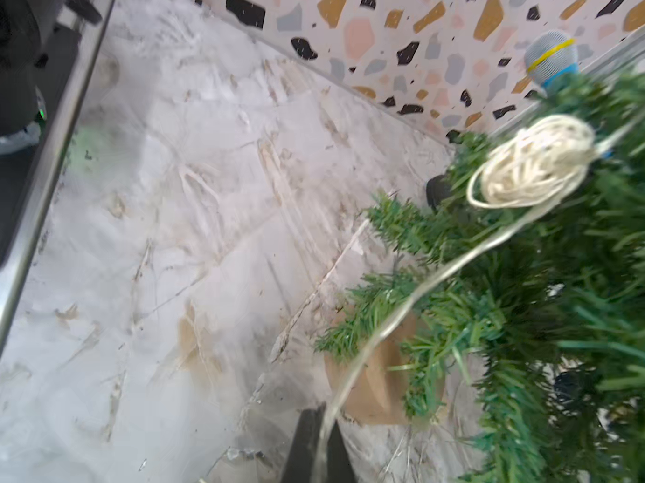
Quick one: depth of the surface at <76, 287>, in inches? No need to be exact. It's about 8 in away.
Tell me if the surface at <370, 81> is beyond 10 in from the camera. yes
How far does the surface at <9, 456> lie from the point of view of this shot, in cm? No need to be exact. Roughly 16 cm.
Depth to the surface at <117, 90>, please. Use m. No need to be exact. 0.27 m or so.
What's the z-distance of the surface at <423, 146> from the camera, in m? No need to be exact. Depth: 0.56 m.
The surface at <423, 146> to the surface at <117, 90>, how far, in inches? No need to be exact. 18 in
